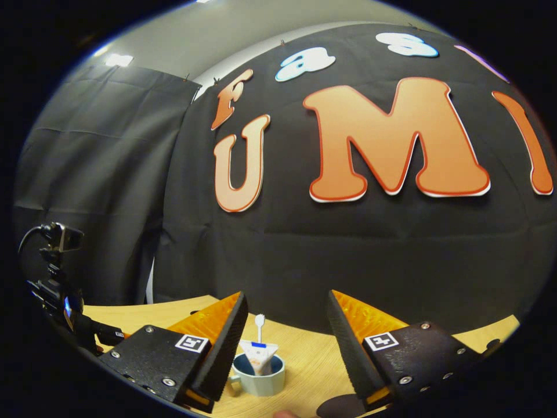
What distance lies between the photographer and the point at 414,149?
9.49 inches

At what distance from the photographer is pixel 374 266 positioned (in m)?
0.287

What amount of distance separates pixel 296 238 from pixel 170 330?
349 mm

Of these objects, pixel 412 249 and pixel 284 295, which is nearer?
pixel 412 249

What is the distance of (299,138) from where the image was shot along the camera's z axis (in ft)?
1.324

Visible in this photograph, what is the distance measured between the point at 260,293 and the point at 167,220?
575mm

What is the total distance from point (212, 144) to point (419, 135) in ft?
2.464

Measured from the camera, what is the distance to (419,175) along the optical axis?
0.237m

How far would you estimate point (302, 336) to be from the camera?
0.350m

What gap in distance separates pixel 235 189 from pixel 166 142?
0.604 metres

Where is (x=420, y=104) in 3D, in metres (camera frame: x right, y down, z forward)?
(0.271, -0.235, 0.222)

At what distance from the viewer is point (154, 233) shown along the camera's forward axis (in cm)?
73.3

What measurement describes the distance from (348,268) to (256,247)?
0.253 meters

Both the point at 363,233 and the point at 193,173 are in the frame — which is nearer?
the point at 363,233

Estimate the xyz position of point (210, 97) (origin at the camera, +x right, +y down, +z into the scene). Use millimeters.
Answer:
(-390, -719, 828)

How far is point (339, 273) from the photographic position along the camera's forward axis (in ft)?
1.081

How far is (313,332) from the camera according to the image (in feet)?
1.184

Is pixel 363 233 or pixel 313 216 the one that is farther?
pixel 313 216

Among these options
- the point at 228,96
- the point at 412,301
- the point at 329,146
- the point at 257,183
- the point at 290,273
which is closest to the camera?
the point at 412,301

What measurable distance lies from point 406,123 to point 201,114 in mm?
935

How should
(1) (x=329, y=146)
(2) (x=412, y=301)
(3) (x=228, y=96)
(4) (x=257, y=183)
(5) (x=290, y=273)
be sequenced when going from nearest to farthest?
1. (2) (x=412, y=301)
2. (1) (x=329, y=146)
3. (5) (x=290, y=273)
4. (4) (x=257, y=183)
5. (3) (x=228, y=96)

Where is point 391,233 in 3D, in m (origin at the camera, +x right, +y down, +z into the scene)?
(0.192, 0.045, 0.273)

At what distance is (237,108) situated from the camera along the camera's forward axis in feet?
2.053
